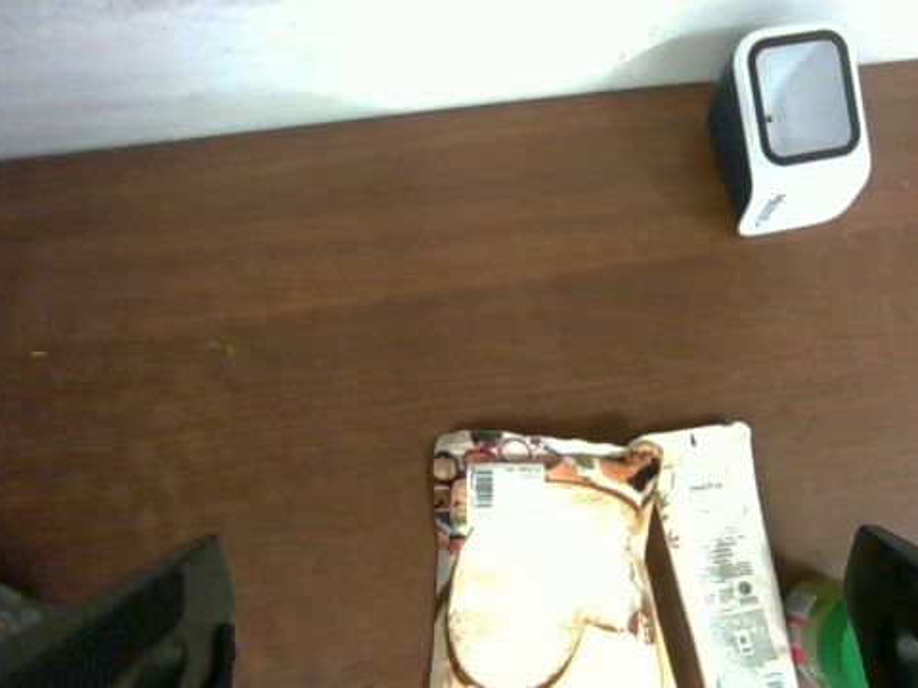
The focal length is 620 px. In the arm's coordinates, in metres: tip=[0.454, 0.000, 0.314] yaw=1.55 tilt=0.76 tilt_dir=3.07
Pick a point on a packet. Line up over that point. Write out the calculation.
Packet: pixel (544, 497)
Where the gripper would land: (515, 544)
Error right in the picture ≈ 0.017 m
Error up in the picture ≈ 0.029 m
Picture right, in the arm's axes = (cos(yaw), sin(yaw)) = (cos(1.55), sin(1.55)) = (0.021, 1.000)
Picture up, in the arm's axes = (-sin(yaw), cos(yaw)) = (-1.000, 0.021)
Move = error right × picture right + error up × picture up = 0.017 × (0.021, 1.000) + 0.029 × (-1.000, 0.021) = (-0.029, 0.018) m
Target = tip + move = (0.454, 0.000) + (-0.029, 0.018) = (0.425, 0.018) m
Distance to move = √((-0.029)² + 0.018²) = 0.034 m
Lined up already (within 0.02 m)? 0.034 ≥ 0.02, so no
